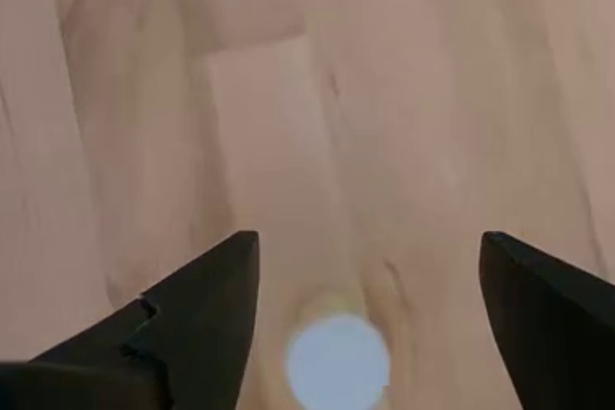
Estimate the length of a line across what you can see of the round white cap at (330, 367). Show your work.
Physical size ~ 2.6 cm
Opposite edges: (287, 367), (389, 367)
Size in the image = 389 - 287 = 102 px
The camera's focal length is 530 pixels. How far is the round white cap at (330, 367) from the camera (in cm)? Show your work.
Depth = focal length * physical size / size in the image = 530 * 2.6 / 102 = 13.5 cm
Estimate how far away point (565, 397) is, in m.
0.077
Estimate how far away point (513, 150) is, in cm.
20.3
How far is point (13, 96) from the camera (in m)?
0.196
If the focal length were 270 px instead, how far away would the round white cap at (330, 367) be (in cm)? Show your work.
Depth = focal length * physical size / size in the image = 270 * 2.6 / 102 = 6.9 cm
